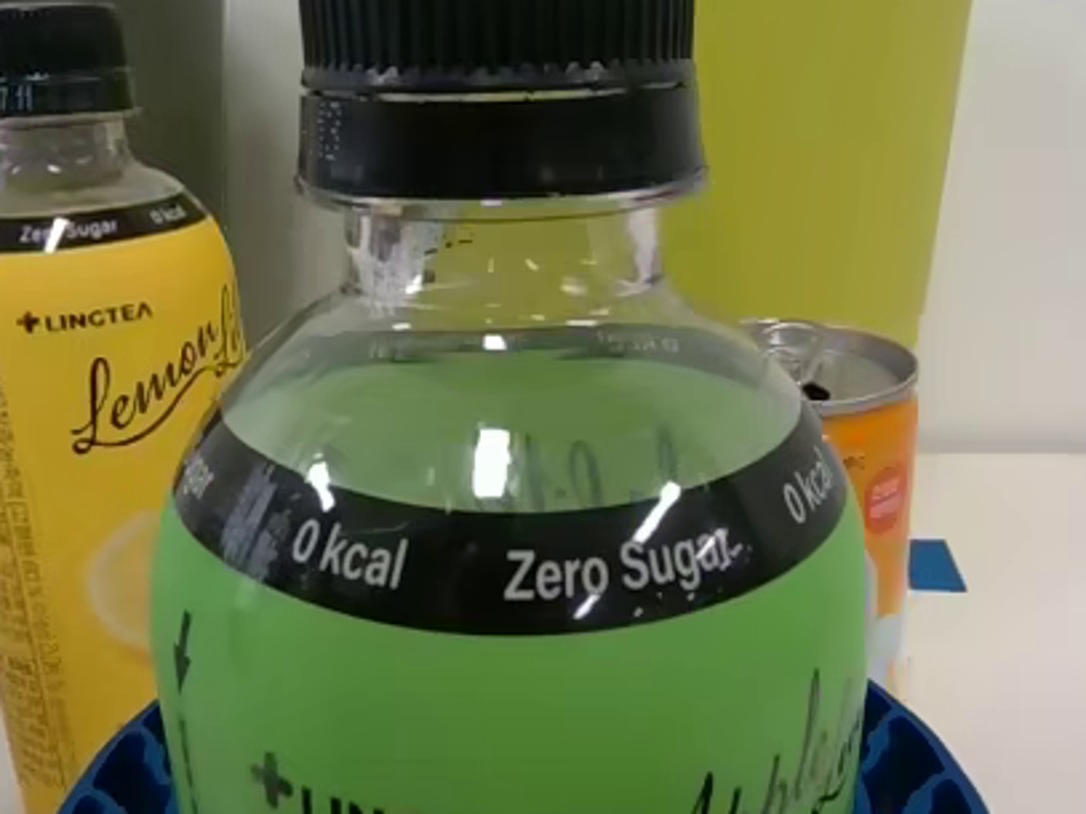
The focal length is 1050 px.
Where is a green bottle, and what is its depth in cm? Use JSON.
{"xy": [510, 679], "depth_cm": 7.5}
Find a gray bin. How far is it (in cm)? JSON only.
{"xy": [174, 22], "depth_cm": 34.2}
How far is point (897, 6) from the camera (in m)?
0.272
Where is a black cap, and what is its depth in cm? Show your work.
Position in the image: (9, 57)
Opposite edges: (41, 3), (50, 115)
Apparent size = √((50 - 41)² + (115 - 3)²) = 112 px
Real size ≈ 2.1 cm
Depth = focal length × real size / apparent size = 1050 × 2.1 / 112 = 19.7 cm
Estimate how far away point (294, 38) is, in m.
0.456
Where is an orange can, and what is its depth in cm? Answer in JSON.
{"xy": [868, 401], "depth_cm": 18.5}
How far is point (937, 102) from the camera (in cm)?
30.4
